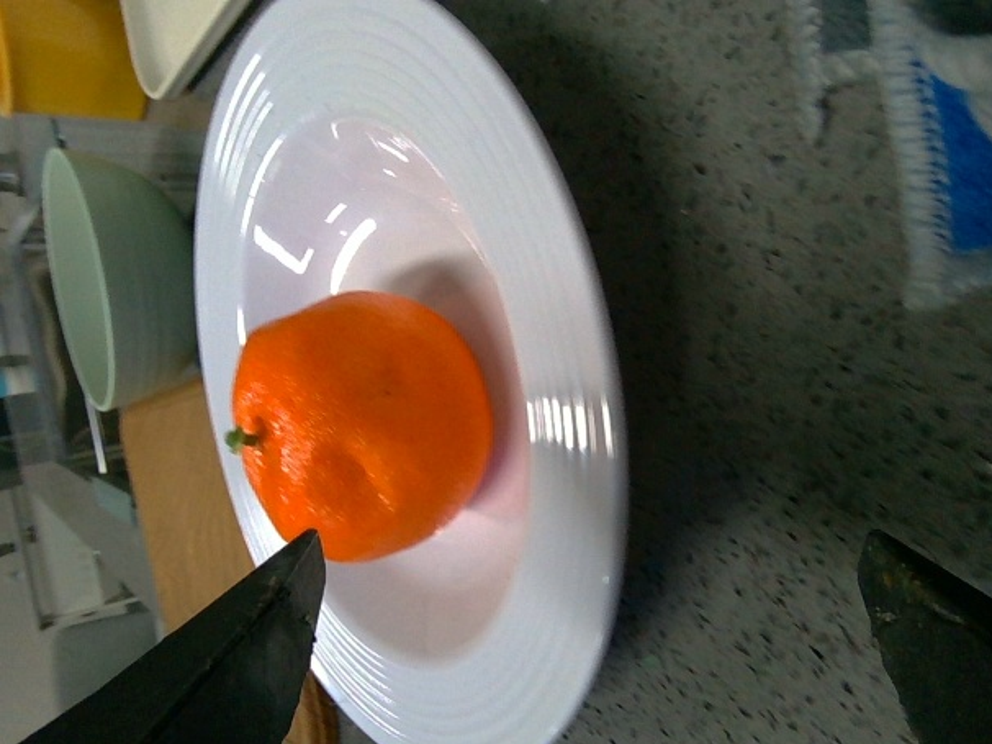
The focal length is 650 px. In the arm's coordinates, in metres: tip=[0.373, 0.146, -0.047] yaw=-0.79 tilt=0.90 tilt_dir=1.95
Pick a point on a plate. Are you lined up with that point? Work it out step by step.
Plate: pixel (377, 159)
Spot straight below the gripper: (755, 479)
Gap right in the picture ≈ -0.104 m
Gap up in the picture ≈ 0.070 m
Picture right, in the arm's axes = (cos(yaw), sin(yaw)) = (cos(-0.79), sin(-0.79)) = (0.704, -0.710)
Picture up, in the arm's axes = (-sin(yaw), cos(yaw)) = (0.710, 0.704)
Move = gap right * picture right + gap up * picture up = -0.104 * (0.704, -0.710) + 0.070 * (0.710, 0.704) = (-0.024, 0.123) m
Target = tip + move = (0.373, 0.146) + (-0.024, 0.123) = (0.349, 0.269) m
Length of the move = sqrt((-0.024)^2 + 0.123^2) = 0.125 m
Lined up (within 0.02 m)? 0.125 >= 0.02, so no
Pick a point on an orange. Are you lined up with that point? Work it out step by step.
Orange: pixel (362, 438)
Spot straight below the gripper: (755, 479)
Gap right in the picture ≈ -0.066 m
Gap up in the picture ≈ 0.003 m
Picture right, in the arm's axes = (cos(yaw), sin(yaw)) = (cos(-0.79), sin(-0.79)) = (0.704, -0.710)
Picture up, in the arm's axes = (-sin(yaw), cos(yaw)) = (0.710, 0.704)
Move = gap right * picture right + gap up * picture up = -0.066 * (0.704, -0.710) + 0.003 * (0.710, 0.704) = (-0.044, 0.049) m
Target = tip + move = (0.373, 0.146) + (-0.044, 0.049) = (0.329, 0.195) m
Length of the move = sqrt((-0.044)^2 + 0.049^2) = 0.066 m
Lined up (within 0.02 m)? 0.066 >= 0.02, so no
